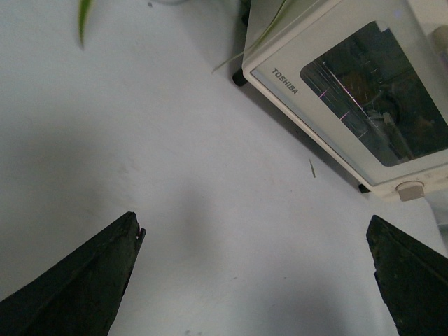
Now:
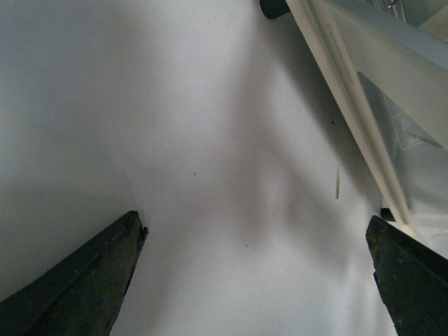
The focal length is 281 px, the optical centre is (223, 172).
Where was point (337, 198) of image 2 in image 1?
[314, 177]
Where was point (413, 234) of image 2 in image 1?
[383, 189]
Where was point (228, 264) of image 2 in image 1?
[251, 207]
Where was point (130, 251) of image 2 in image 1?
on the gripper
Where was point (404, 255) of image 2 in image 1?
on the gripper
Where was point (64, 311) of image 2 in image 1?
on the gripper
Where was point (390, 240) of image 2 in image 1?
on the gripper
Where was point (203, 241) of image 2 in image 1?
[235, 195]
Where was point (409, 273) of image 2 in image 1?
on the gripper
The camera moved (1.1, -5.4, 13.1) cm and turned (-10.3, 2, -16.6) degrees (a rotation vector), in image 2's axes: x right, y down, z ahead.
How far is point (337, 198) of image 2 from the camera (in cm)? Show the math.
In image 1: (314, 177)
Lens distortion: small
Without the rotation = (314, 177) rotated by (10.3, -2, 16.6) degrees = (306, 151)
Disparity in y = 151 - 198 = -47 px
Pixels from centre = 151 - 172 = -21 px
Depth = (focal length * move down - pixels from centre * move ahead) / disparity = (281 * (-5.4) - (-21) * 13.1) / (-47) = (-1517.4 - (-275.1)) / (-47) = -1242.3 / (-47) = 26.4 cm
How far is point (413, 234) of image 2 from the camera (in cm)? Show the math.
In image 1: (383, 189)
Lens distortion: small
Without the rotation = (383, 189) rotated by (10.3, -2, 16.6) degrees = (365, 182)
Disparity in y = 182 - 234 = -52 px
Pixels from centre = 182 - 172 = 10 px
Depth = (focal length * move down - pixels from centre * move ahead) / disparity = (281 * (-5.4) - 10 * 13.1) / (-52) = (-1517.4 - 131) / (-52) = -1648.4 / (-52) = 31.7 cm
